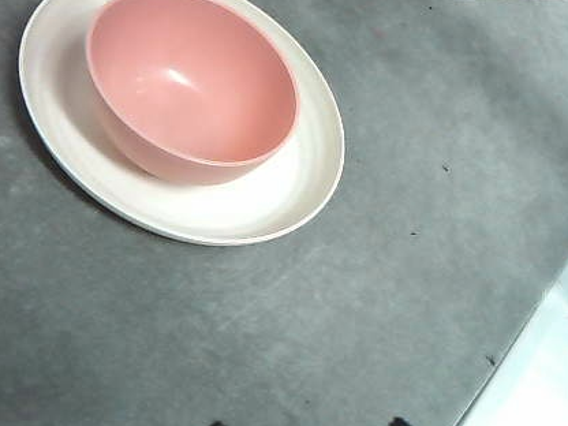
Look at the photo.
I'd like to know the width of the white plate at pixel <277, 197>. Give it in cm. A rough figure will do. 20
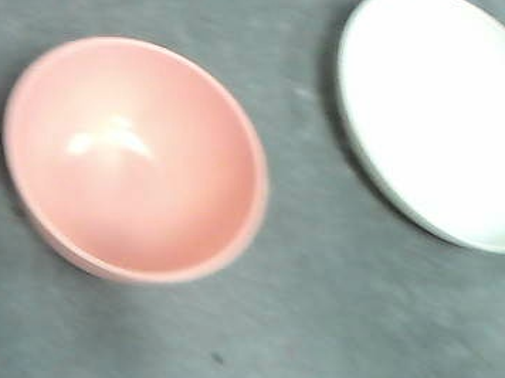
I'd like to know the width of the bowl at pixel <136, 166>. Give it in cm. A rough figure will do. 13
